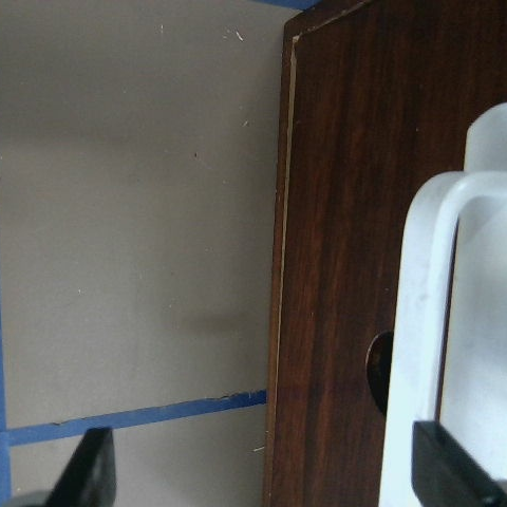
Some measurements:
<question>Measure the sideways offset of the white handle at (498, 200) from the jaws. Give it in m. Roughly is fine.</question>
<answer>right by 0.07</answer>
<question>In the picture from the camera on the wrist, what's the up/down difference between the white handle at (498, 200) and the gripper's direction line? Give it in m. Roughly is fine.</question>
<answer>up by 0.08</answer>
